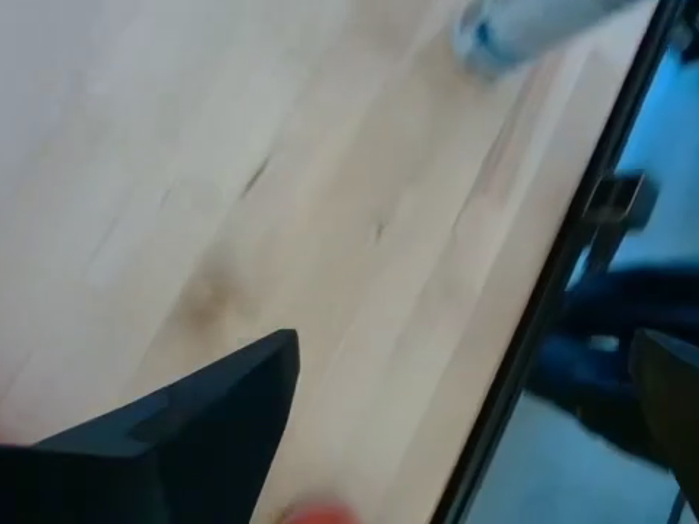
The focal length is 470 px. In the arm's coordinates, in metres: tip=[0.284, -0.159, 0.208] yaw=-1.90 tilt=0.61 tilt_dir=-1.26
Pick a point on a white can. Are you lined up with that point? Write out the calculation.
White can: at (507, 29)
Going straight down, the gripper lands at: (268, 297)
Offset right in the image: about 0.133 m
Offset up in the image: about 0.169 m
Image right, in the arm's axes = (cos(yaw), sin(yaw)) = (cos(-1.90), sin(-1.90)) = (-0.323, -0.946)
Image up, in the arm's axes = (-sin(yaw), cos(yaw)) = (0.946, -0.323)
Move = offset right * image right + offset up * image up = 0.133 * (-0.323, -0.946) + 0.169 * (0.946, -0.323) = (0.117, -0.180) m
Goal = tip + move = (0.284, -0.159) + (0.117, -0.180) = (0.401, -0.339) m
Length of the move = sqrt(0.117^2 + (-0.180)^2) = 0.215 m
Lined up (within 0.02 m)? 0.215 >= 0.02, so no
